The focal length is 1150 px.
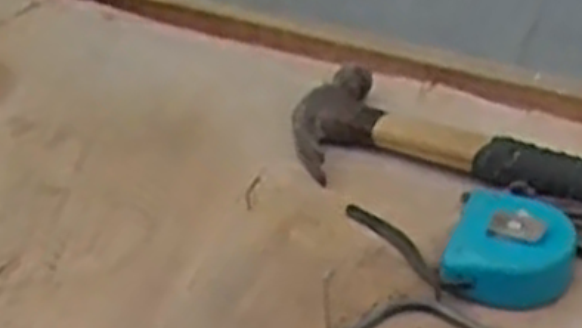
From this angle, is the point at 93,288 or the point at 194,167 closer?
the point at 93,288

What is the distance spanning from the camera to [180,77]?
3.156 feet

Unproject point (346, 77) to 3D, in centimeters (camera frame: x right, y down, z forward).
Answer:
(4.5, -6.9, 92.4)

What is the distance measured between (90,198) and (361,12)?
0.931 metres

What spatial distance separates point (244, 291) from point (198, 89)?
10.20 inches

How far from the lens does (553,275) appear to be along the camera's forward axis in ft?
2.305

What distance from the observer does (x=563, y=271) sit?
2.317 ft

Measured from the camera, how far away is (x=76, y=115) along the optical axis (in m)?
0.926

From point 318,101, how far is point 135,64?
196 mm

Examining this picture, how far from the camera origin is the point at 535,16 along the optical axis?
5.040 ft

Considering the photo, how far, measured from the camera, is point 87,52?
1.024 meters

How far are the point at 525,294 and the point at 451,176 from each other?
0.142 m

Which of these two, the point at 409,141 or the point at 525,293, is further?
the point at 409,141

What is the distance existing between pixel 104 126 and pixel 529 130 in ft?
1.087

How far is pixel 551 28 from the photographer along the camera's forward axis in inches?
60.66

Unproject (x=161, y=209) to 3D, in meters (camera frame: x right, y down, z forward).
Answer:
(-0.091, 0.032, 0.813)

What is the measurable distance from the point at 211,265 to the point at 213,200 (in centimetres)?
6.9

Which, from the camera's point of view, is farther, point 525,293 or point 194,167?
point 194,167

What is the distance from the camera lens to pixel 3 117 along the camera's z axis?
0.939m

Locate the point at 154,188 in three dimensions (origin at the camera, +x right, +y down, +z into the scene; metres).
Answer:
(-0.098, 0.018, 0.834)

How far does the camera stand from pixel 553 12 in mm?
1536
